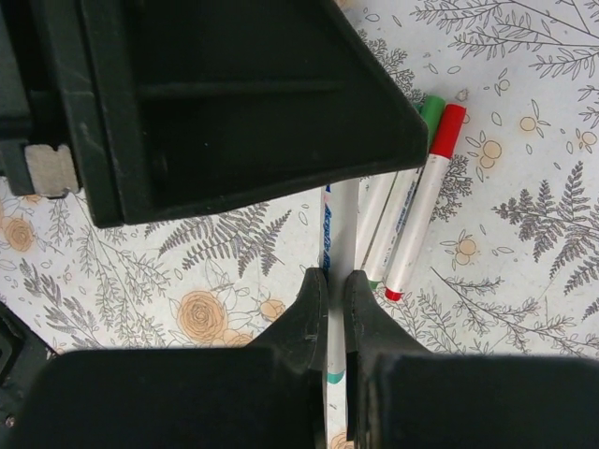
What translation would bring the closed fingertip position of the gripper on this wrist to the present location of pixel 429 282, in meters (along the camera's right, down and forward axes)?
(0.066, 0.017, 0.098)

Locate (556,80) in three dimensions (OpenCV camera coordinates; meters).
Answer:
(0.145, -0.081, 0.214)

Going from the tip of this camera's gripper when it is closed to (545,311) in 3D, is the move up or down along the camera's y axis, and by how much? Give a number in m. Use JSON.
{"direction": "down", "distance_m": 0.032}

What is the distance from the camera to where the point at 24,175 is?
0.247ft

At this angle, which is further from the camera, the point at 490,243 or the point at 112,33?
the point at 490,243

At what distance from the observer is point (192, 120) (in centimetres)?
8.8

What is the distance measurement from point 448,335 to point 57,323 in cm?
30.8

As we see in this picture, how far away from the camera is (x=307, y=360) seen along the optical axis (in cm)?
6.9

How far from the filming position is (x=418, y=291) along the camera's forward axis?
0.249 meters

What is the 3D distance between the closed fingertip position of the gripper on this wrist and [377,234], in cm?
10.6

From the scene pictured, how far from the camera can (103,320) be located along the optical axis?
0.333m

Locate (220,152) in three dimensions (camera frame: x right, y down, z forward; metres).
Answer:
(-0.017, -0.016, 0.092)

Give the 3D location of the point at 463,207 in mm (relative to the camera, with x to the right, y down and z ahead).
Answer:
(100, -10, 236)

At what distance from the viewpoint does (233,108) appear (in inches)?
3.54

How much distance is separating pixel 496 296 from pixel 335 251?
0.492 ft

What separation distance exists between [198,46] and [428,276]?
20.4 centimetres

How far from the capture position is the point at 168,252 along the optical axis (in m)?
0.307

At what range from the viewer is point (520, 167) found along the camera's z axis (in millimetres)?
224

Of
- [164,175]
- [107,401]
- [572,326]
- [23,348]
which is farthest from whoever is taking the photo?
[23,348]

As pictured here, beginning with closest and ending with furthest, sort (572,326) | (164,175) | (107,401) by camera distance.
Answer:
(107,401), (164,175), (572,326)

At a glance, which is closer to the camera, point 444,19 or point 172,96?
point 172,96

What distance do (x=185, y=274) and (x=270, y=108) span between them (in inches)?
9.13

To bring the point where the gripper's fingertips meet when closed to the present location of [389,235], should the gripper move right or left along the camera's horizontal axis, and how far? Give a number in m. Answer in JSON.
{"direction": "right", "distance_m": 0.040}

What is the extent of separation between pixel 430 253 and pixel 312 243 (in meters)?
0.077

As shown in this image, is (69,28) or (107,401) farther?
(69,28)

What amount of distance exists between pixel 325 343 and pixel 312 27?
70 mm

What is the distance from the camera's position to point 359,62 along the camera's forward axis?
9.9cm
